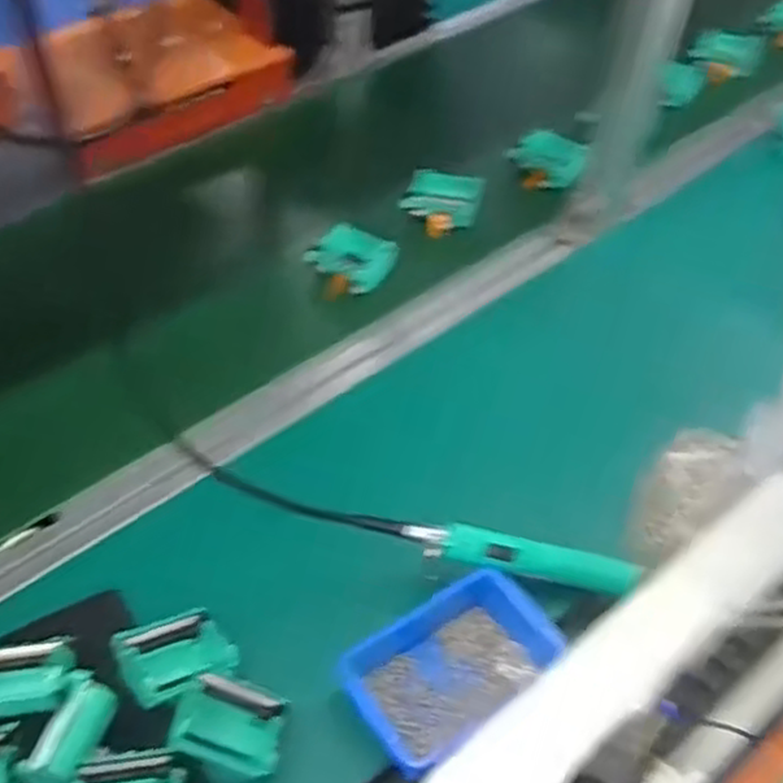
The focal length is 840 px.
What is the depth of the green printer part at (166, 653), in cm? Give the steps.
Endpoints: (121, 678), (225, 635)
Physical size ≈ 8.1 cm
Size in the image = √((225 - 121)² + (678 - 635)²) = 113 px
Depth = focal length × physical size / size in the image = 840 × 8.1 / 113 = 60.2 cm
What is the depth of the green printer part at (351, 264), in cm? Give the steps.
Endpoints: (303, 257), (398, 257)
Physical size ≈ 10.2 cm
Size in the image = 398 - 303 = 95 px
Depth = focal length × physical size / size in the image = 840 × 10.2 / 95 = 90.2 cm
